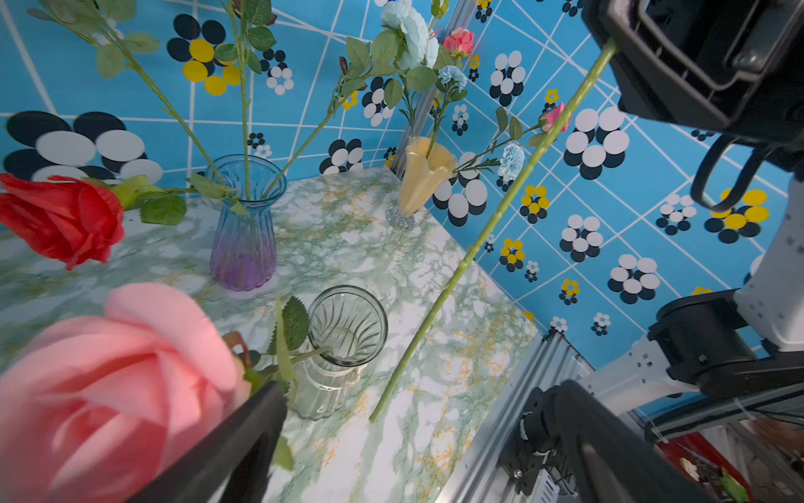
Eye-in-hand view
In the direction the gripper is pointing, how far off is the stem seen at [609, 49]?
About 7.8 cm
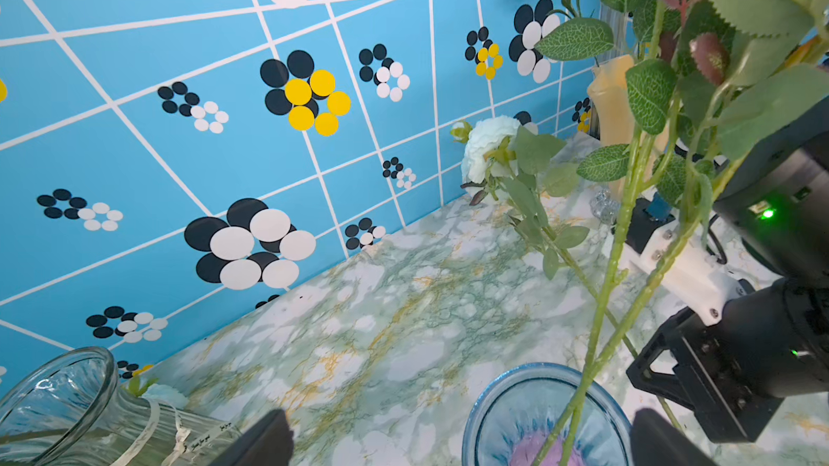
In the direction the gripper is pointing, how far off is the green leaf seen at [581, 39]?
About 14.1 cm
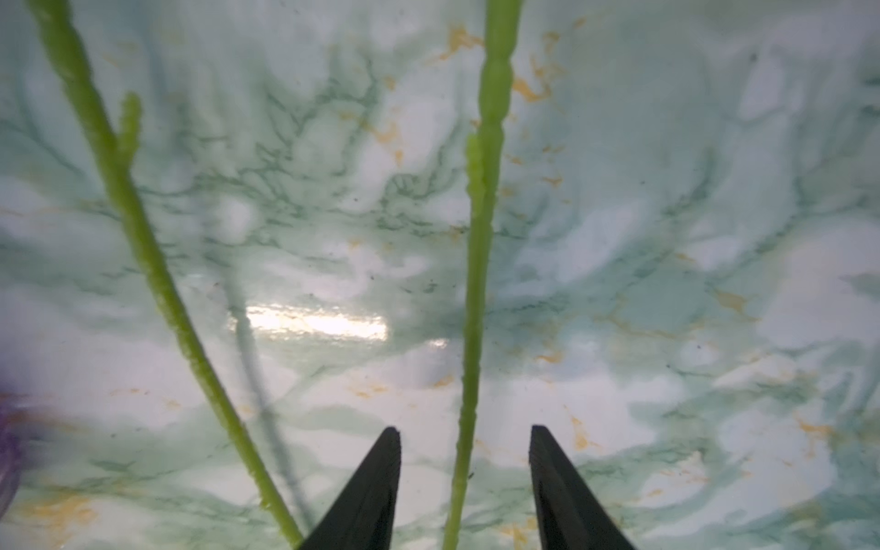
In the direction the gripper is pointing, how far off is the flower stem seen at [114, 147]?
About 2.1 cm
